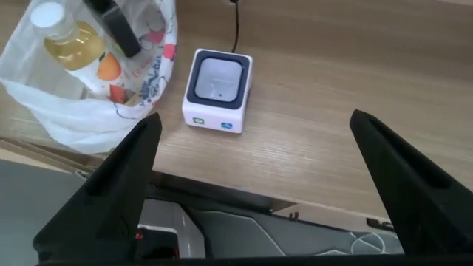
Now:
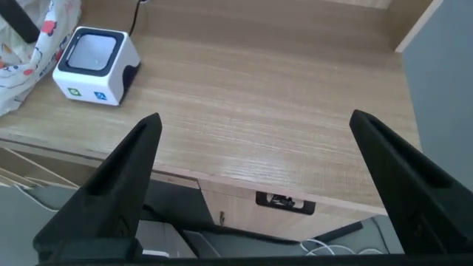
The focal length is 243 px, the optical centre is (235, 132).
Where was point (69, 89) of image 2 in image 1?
[194, 118]
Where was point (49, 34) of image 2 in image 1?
[171, 59]
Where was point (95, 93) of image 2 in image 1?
[222, 123]
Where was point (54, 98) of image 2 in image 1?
[171, 123]
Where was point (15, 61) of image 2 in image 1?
[131, 85]
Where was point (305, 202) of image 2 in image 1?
hidden
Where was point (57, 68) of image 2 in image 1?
[186, 99]
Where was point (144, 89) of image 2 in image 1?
[262, 114]
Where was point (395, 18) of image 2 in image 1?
out of view
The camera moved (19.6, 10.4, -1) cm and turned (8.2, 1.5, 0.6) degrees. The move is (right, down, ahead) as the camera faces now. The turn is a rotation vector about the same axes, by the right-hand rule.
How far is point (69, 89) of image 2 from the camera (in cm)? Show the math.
In image 1: (194, 118)
Lens distortion: small
Without the rotation = (194, 118) rotated by (-8.2, -1.5, -0.6) degrees = (187, 153)
Shift in x = 187 - 69 = 118 px
Pixels from centre = 187 - 235 = -48 px
Depth = (focal length × move right - pixels from centre × move ahead) / shift = (243 × 19.6 - (-48) × (-1)) / 118 = (4762.8 - 48) / 118 = 4714.8 / 118 = 40.0 cm
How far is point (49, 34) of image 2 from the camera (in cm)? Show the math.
In image 1: (171, 59)
Lens distortion: small
Without the rotation = (171, 59) rotated by (-8.2, -1.5, -0.6) degrees = (166, 96)
Shift in x = 166 - 49 = 117 px
Pixels from centre = 166 - 235 = -69 px
Depth = (focal length × move right - pixels from centre × move ahead) / shift = (243 × 19.6 - (-69) × (-1)) / 117 = (4762.8 - 69) / 117 = 4693.8 / 117 = 40.1 cm
